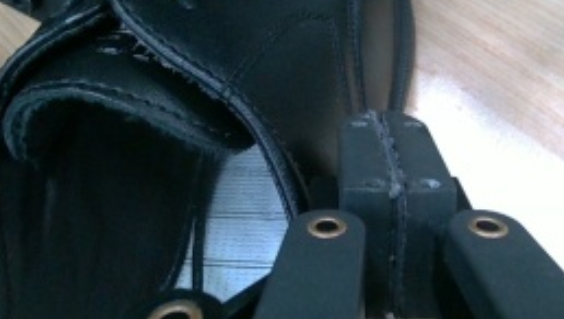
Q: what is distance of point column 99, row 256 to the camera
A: 7.0 in
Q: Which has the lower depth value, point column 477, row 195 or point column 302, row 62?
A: point column 302, row 62
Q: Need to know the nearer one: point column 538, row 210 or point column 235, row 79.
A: point column 235, row 79
